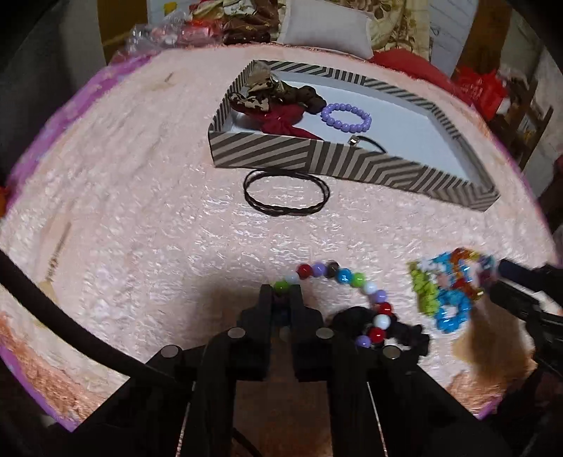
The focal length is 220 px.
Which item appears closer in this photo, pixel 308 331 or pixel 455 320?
pixel 308 331

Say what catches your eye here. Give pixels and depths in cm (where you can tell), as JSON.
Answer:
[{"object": "striped box", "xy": [316, 158], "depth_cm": 15.9}, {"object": "black hair band", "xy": [286, 193]}, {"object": "multicolour bead bracelet", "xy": [352, 281]}, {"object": "black scrunchie", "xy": [355, 316], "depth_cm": 11.0}]

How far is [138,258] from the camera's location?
0.128m

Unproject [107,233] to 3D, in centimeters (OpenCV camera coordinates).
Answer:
(-14.2, -0.2, 13.4)

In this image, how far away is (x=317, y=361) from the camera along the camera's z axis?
0.066 meters

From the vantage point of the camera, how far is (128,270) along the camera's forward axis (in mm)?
123

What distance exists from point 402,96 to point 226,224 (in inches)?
14.25

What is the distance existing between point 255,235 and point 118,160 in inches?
7.18

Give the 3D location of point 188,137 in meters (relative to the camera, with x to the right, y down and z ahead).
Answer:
(-0.097, -0.102, 0.194)

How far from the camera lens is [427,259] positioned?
5.73 inches

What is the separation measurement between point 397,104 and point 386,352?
1.280 ft

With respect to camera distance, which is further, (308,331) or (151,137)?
(151,137)

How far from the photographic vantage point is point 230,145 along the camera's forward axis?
0.501 ft

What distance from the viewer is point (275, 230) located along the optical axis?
149 millimetres

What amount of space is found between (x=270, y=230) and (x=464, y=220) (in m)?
0.214

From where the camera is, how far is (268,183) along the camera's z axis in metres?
0.170

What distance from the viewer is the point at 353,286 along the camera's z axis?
134mm

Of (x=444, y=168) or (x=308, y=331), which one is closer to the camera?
(x=308, y=331)
